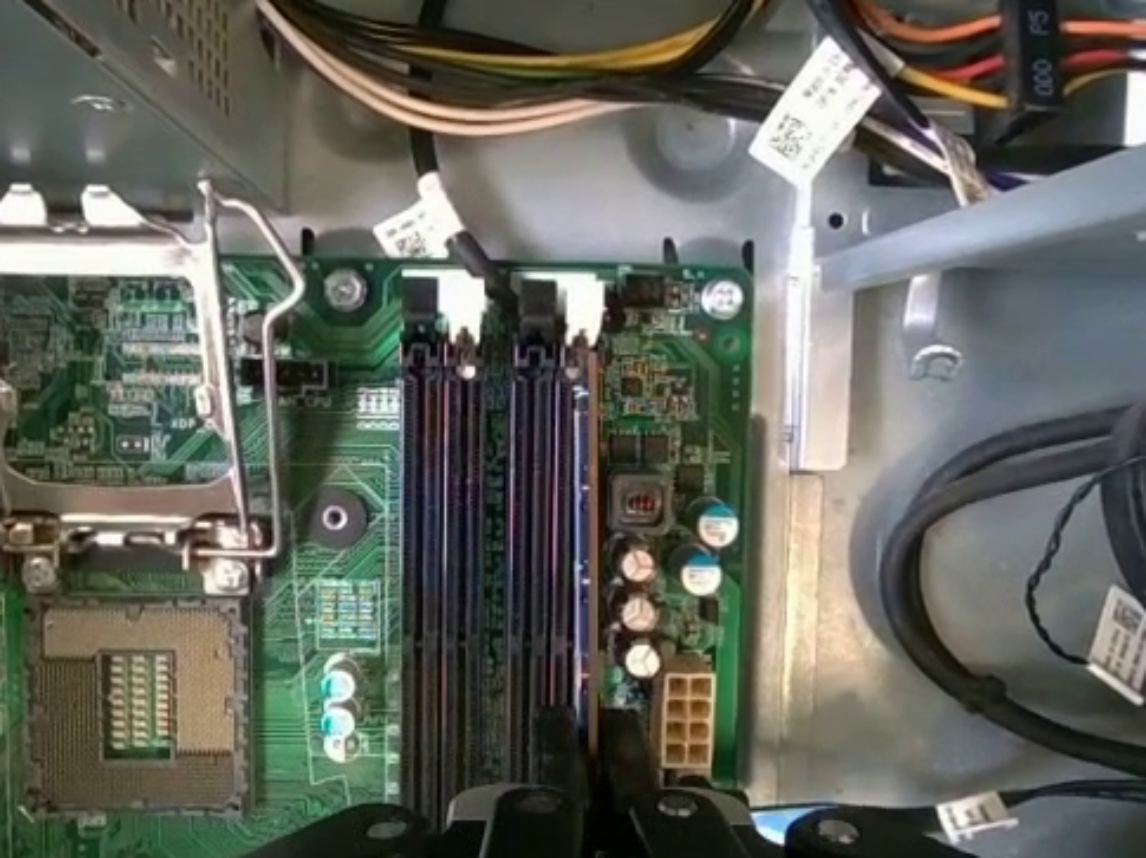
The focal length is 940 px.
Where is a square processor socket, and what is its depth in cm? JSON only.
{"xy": [135, 679], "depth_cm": 17.8}
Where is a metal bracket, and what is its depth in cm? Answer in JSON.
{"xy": [46, 521], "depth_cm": 17.1}
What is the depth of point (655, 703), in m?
0.176
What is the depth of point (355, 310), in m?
0.176
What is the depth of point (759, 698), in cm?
19.8
